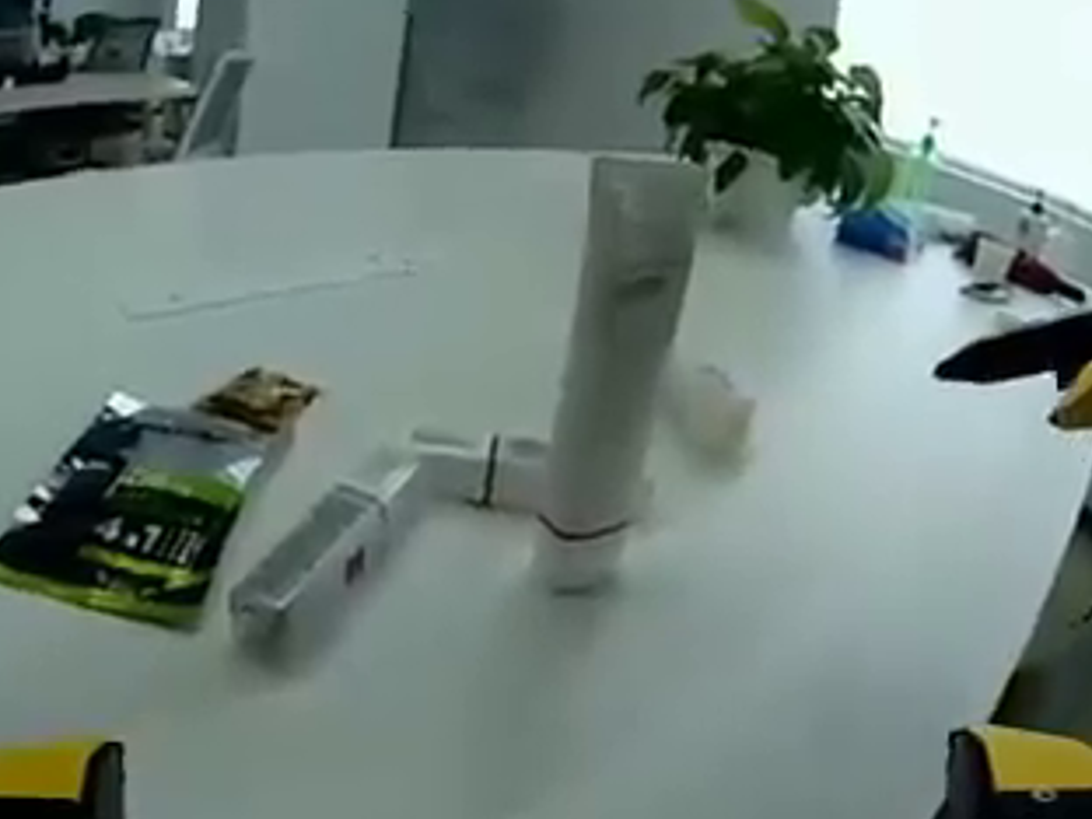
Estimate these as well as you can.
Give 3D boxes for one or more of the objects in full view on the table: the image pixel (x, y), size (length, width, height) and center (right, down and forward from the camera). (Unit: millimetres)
1. white rectangular box: [295, 596]; [117, 31, 29]; [-88, 62, 302] mm

